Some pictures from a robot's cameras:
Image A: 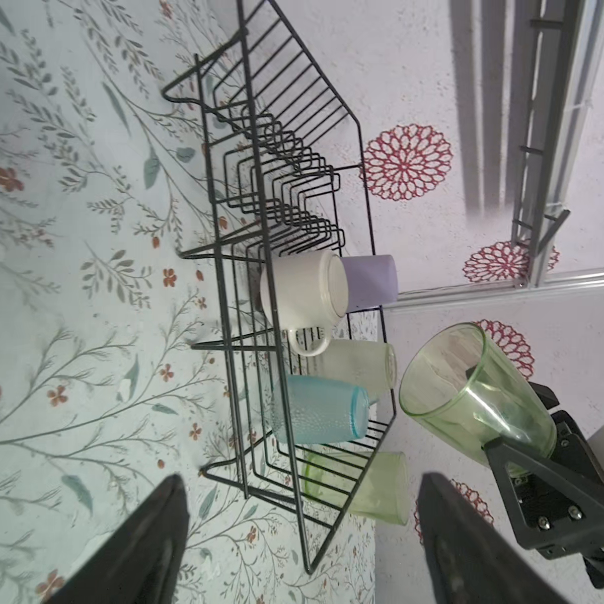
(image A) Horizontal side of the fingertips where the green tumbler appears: right
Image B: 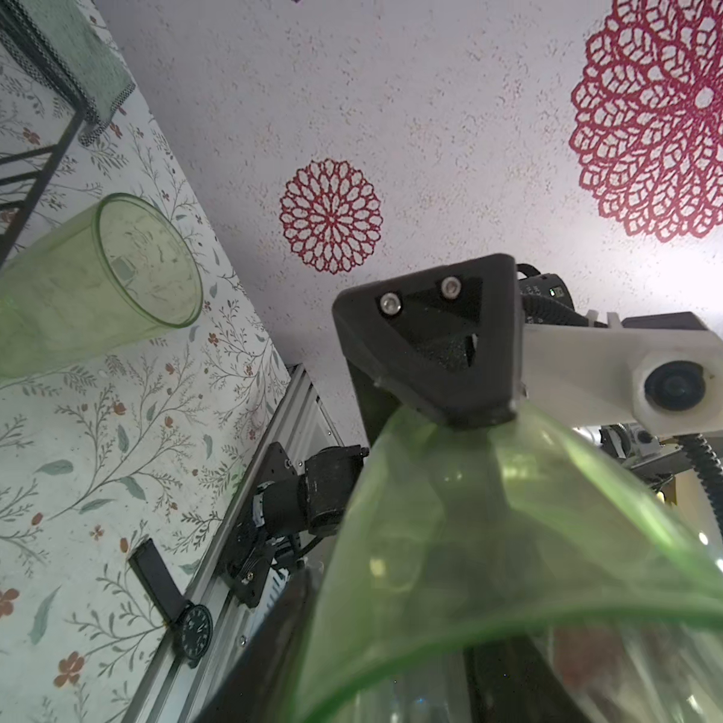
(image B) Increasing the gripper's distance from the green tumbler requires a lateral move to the right.
